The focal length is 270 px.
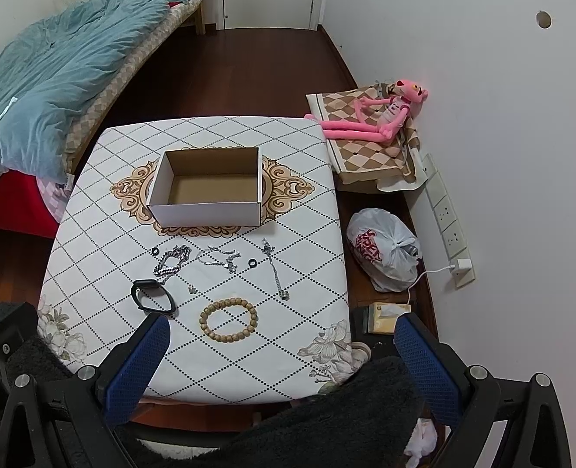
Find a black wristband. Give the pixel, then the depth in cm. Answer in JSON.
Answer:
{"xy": [152, 296], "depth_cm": 38.0}

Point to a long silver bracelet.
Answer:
(275,267)

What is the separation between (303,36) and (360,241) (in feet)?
6.816

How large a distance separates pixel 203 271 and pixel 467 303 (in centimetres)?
68.4

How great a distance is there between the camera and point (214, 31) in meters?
1.882

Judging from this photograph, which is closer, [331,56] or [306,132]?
[306,132]

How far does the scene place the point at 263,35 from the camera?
184.9 centimetres

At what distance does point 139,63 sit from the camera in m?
0.836

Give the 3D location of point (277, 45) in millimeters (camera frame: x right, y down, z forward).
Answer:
(-77, -1490, 1744)

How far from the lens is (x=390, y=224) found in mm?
836

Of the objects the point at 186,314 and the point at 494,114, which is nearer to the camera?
the point at 186,314

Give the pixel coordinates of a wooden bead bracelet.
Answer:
[228, 319]

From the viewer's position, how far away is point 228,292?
396 millimetres

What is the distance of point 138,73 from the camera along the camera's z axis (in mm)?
1471

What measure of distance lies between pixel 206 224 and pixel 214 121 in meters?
0.288

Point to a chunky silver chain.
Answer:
[171, 262]

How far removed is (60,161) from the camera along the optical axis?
476mm

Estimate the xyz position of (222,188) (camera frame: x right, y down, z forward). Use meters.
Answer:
(-0.121, -0.085, 0.482)

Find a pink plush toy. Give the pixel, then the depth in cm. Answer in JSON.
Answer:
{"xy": [380, 117], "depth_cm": 88.2}

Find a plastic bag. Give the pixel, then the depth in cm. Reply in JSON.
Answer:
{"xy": [384, 247], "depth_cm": 75.6}

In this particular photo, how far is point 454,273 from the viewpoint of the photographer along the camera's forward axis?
0.675m

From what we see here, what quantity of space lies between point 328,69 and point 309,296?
1.729m
